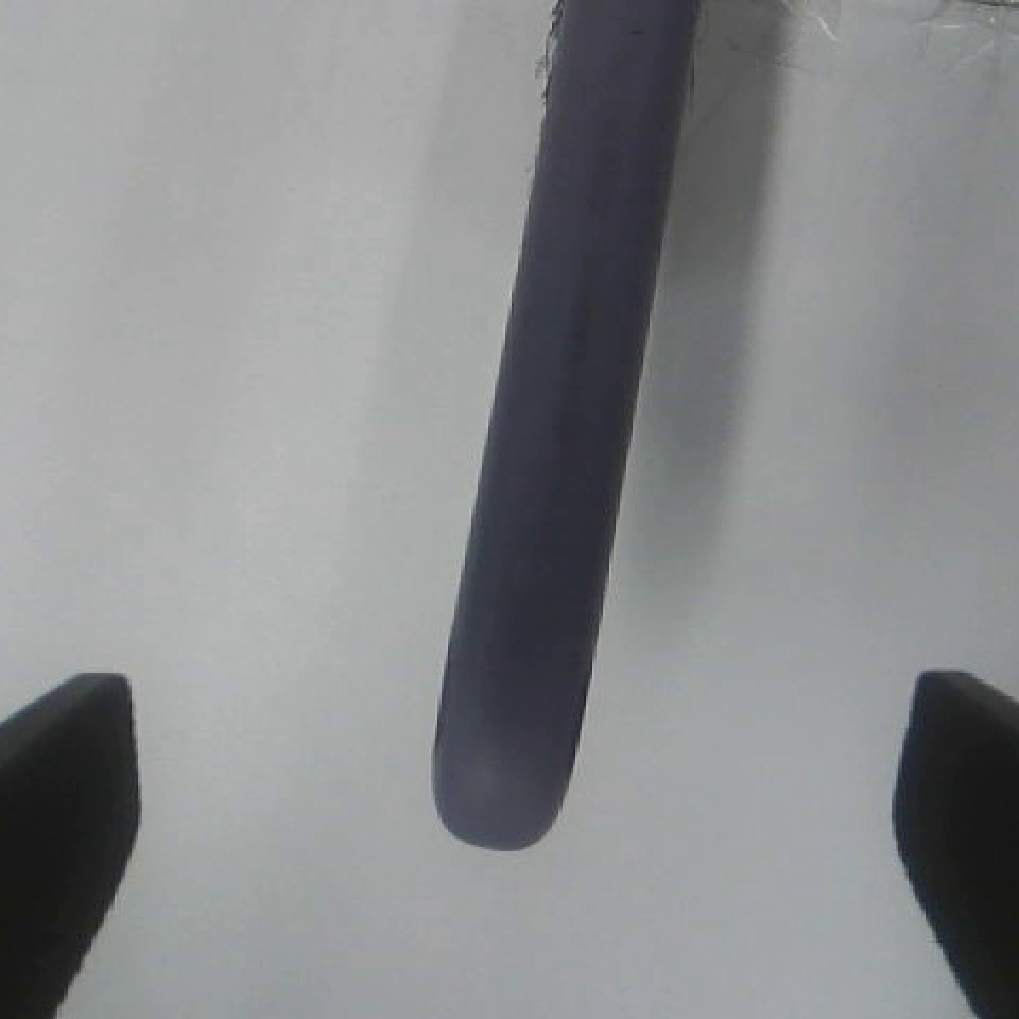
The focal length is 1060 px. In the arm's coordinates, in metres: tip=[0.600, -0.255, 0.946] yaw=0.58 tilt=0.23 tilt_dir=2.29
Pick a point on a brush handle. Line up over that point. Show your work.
Brush handle: at (533, 578)
Going straight down, the gripper lands at: (522, 586)
Error right in the picture ≈ 0.002 m
Error up in the picture ≈ 0.002 m
Picture right, in the arm's axes = (cos(yaw), sin(yaw)) = (cos(0.58), sin(0.58)) = (0.836, 0.548)
Picture up, in the arm's axes = (-sin(yaw), cos(yaw)) = (-0.548, 0.836)
Move = error right × picture right + error up × picture up = 0.002 × (0.836, 0.548) + 0.002 × (-0.548, 0.836) = (0.001, 0.003) m
New position = tip + move = (0.600, -0.255) + (0.001, 0.003) = (0.601, -0.252) m
Distance to move = √(0.001² + 0.003²) = 0.003 m
Lined up before the move (within 0.02 m)? 0.003 < 0.02, so yes
